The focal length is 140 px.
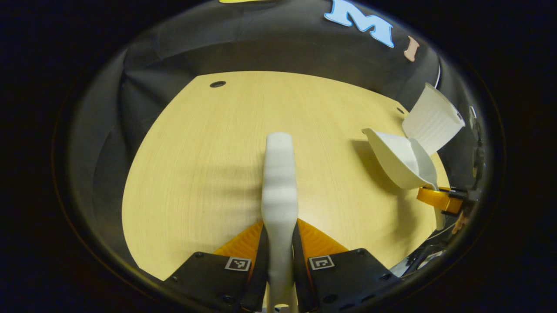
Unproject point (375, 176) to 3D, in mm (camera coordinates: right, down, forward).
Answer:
(225, 45, 263)

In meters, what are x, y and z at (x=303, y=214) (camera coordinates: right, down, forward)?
(0.043, 0.103, 0.210)

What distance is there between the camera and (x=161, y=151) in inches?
9.38

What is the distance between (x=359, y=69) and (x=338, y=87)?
186mm

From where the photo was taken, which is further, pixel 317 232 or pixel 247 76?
pixel 247 76

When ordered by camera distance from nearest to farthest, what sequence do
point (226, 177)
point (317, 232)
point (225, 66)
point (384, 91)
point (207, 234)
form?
point (317, 232) → point (207, 234) → point (226, 177) → point (225, 66) → point (384, 91)

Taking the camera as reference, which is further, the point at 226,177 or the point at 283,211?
the point at 226,177

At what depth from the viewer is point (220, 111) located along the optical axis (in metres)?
0.327

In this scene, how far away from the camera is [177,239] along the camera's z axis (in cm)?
15.2

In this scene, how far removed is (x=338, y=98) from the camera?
443 millimetres

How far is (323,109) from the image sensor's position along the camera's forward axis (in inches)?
15.05

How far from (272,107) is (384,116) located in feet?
1.581

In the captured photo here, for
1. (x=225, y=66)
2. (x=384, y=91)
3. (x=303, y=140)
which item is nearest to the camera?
(x=303, y=140)

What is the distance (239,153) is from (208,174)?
76 millimetres

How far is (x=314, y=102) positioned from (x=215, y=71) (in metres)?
0.437

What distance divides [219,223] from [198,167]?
12.5 cm

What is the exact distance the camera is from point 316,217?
0.208 m

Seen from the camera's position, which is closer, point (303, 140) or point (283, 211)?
point (283, 211)

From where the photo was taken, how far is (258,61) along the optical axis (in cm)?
42.4

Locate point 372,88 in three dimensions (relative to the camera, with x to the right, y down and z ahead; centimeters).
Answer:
(53.9, -46.3, 55.9)

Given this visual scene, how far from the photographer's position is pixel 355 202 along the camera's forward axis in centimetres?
22.8

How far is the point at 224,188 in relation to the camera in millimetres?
219

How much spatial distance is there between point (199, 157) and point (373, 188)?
372mm
